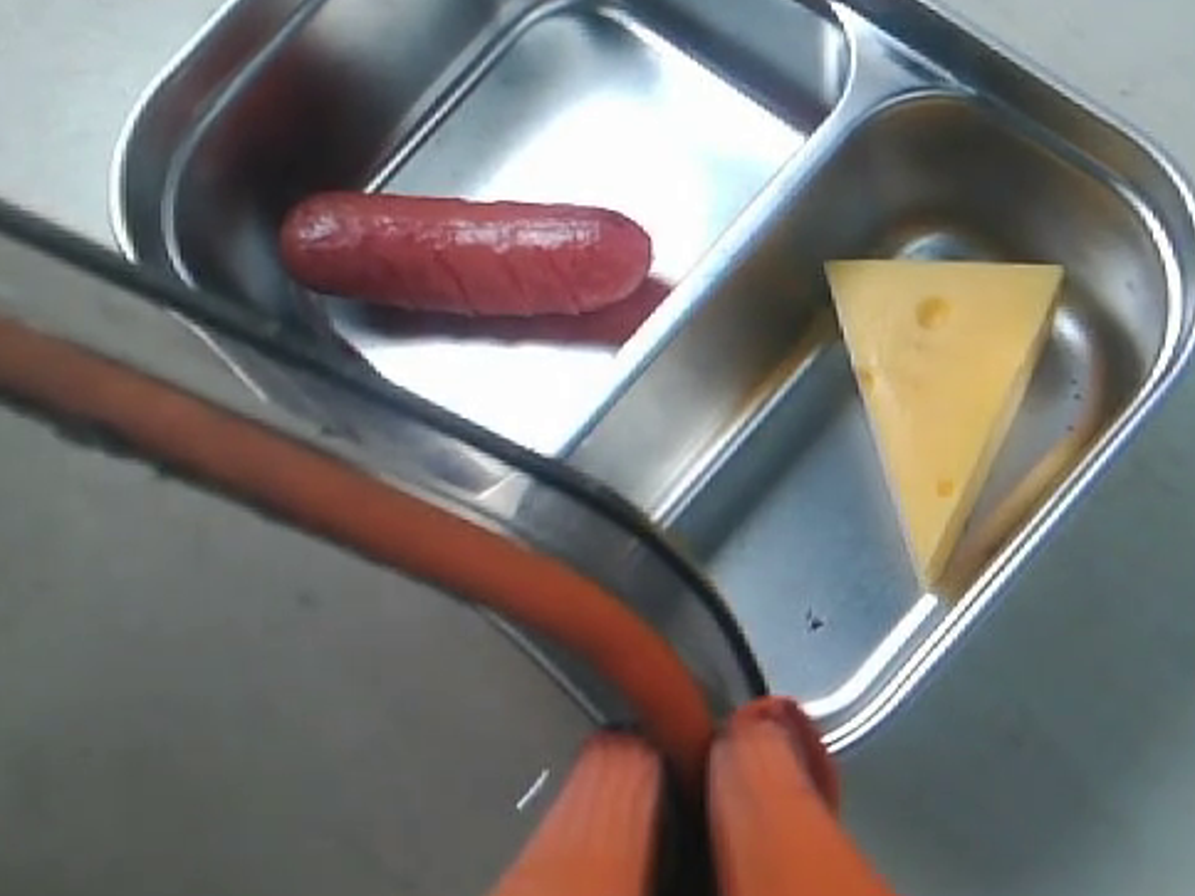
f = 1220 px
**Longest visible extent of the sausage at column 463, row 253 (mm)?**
About 94 millimeters

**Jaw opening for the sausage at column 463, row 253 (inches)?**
About 1.1 inches

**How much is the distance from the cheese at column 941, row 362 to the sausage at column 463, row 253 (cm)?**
About 12.0 centimeters

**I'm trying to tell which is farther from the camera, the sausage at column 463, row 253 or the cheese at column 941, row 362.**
The sausage

